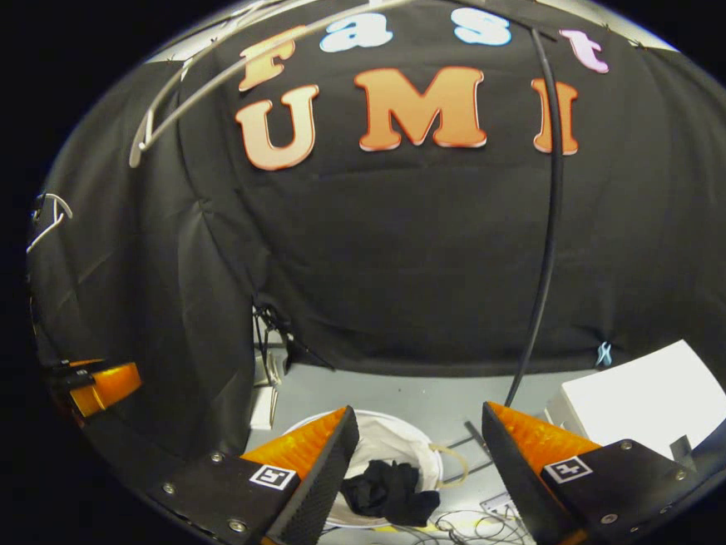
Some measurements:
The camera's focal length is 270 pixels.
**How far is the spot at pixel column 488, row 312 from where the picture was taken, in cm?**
93.9 centimetres

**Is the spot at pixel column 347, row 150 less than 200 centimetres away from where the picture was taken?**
yep

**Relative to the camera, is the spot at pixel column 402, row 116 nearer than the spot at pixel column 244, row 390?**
yep

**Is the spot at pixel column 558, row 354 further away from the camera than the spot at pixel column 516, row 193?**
yep

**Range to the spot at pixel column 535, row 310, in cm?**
38.2 centimetres

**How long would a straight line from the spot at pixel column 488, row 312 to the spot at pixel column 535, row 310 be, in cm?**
59.8 centimetres

